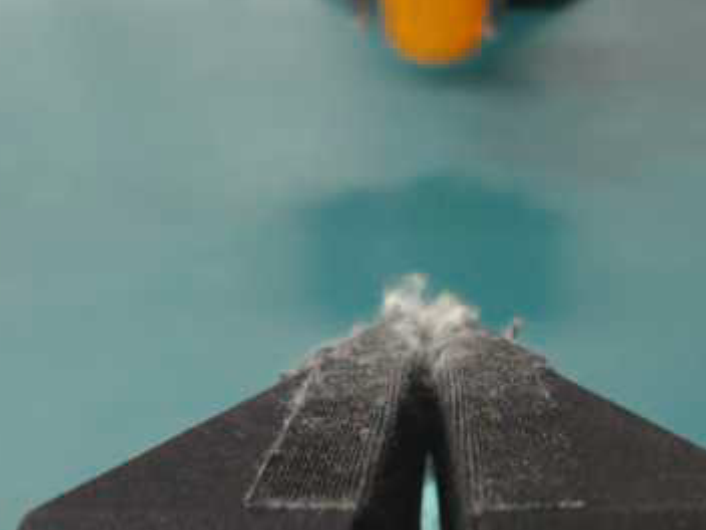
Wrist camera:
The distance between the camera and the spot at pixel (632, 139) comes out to 14.6 inches.
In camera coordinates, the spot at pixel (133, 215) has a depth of 13.9 inches.
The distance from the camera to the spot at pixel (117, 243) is 13.5 inches.
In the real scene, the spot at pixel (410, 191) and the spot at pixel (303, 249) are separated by 1.5 inches, point to point.
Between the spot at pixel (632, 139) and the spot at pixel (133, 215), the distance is 5.6 inches.
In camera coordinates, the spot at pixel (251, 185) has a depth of 14.2 inches.
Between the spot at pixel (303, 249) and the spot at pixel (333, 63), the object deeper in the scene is the spot at pixel (333, 63).
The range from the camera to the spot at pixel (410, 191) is 14.0 inches.
